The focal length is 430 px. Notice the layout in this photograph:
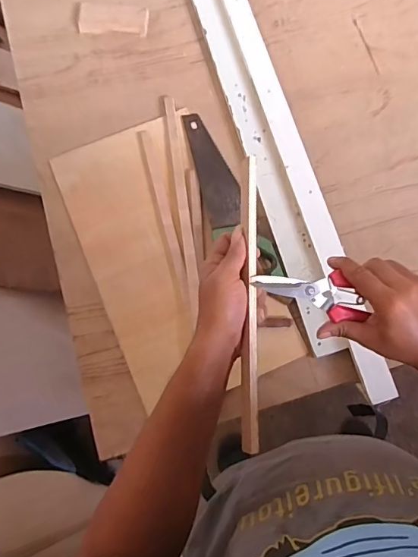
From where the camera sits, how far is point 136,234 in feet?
2.943

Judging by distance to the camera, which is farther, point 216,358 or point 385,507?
point 216,358

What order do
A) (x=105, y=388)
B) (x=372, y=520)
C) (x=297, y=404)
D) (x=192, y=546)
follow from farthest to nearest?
1. (x=297, y=404)
2. (x=105, y=388)
3. (x=192, y=546)
4. (x=372, y=520)

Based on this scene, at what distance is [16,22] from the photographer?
1.061 m

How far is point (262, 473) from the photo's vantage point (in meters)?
0.470

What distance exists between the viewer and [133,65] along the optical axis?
3.364 ft

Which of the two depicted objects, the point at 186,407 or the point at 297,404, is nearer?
the point at 186,407

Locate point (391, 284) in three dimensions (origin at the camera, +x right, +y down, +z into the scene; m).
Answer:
(0.191, 0.006, 0.429)

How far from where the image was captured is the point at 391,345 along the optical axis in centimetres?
43.6

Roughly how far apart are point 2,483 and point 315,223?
103.6 centimetres

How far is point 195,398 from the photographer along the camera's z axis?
429 millimetres

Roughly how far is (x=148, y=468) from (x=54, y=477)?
99.0 centimetres

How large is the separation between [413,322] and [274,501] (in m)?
0.231

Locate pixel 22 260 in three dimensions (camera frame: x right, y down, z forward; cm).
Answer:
(-59.2, -5.0, 148.1)

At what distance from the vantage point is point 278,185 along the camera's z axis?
2.886ft

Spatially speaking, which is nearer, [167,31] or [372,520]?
[372,520]

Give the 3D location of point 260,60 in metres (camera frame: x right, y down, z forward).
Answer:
(0.116, -0.465, 0.960)

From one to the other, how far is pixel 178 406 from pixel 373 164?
2.318 feet

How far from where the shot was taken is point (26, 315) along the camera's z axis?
4.738 ft

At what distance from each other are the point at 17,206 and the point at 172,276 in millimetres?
878

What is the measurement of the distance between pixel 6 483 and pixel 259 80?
1173 millimetres

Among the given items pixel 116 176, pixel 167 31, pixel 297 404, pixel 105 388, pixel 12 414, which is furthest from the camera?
pixel 297 404

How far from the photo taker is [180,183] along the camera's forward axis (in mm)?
918
